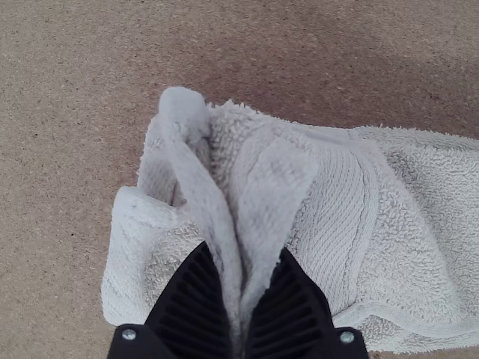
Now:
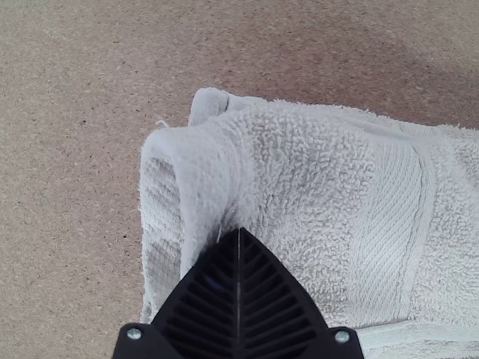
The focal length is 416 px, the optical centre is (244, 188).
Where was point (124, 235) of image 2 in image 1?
[72, 234]
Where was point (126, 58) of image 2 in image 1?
[68, 77]
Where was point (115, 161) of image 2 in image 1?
[62, 168]
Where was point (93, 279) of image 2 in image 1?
[49, 272]
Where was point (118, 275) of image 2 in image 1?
[69, 268]
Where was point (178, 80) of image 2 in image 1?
[111, 94]
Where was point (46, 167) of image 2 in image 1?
[8, 175]
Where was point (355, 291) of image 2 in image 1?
hidden
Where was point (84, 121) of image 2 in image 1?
[36, 134]
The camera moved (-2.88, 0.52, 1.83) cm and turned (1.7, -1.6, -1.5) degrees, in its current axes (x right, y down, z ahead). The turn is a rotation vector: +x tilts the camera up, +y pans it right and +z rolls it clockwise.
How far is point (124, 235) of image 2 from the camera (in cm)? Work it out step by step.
In image 1: (72, 234)
Lens distortion: too large to triangulate
Depth: about 17.0 cm
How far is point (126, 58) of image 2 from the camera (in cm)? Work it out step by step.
In image 1: (68, 77)
Lens distortion: too large to triangulate
Depth: about 16.7 cm
